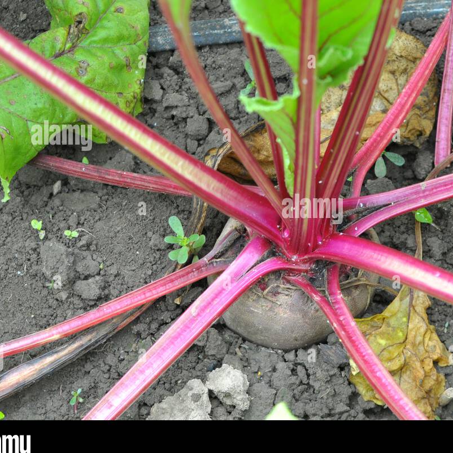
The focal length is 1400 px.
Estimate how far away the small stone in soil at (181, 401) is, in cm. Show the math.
Edges: (150, 409), (211, 409)
Physical size ≈ 4.1 cm
Apparent size = 211 - 150 = 61 px
Depth = focal length · physical size / apparent size = 1400 · 4.1 / 61 = 94.1 cm
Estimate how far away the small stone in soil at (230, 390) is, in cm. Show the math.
Edges: (206, 377), (250, 399)
Physical size ≈ 3.3 cm
Apparent size = √((250 - 206)² + (399 - 377)²) = 49 px
Depth = focal length · physical size / apparent size = 1400 · 3.3 / 49 = 94.3 cm
